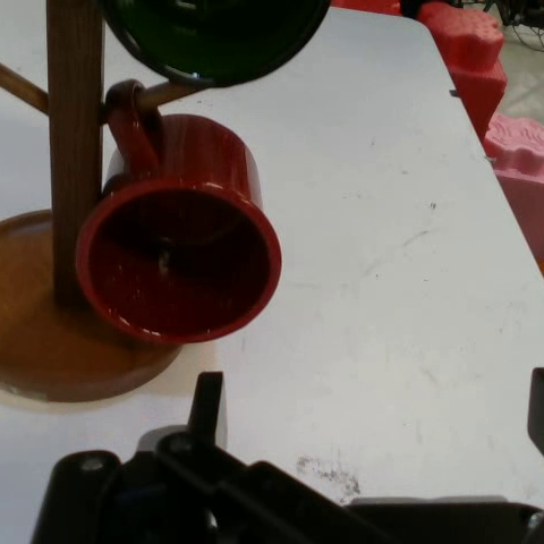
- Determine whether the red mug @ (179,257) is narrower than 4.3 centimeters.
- No
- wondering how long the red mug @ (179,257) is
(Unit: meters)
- 0.122 meters, roughly.
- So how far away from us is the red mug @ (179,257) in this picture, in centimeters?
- 41.1 centimeters.
